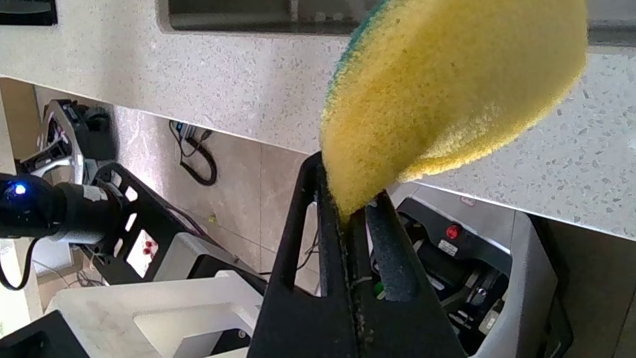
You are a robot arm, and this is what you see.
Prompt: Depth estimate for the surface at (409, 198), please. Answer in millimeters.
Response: 1104 millimeters

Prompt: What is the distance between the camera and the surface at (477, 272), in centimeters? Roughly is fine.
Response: 100 centimeters

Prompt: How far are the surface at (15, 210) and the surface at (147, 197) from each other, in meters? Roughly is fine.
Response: 0.17 meters

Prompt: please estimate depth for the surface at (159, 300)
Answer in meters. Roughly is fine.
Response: 0.38 meters

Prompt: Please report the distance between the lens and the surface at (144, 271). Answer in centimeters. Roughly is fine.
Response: 58 centimeters

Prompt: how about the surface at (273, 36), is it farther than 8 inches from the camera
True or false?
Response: true

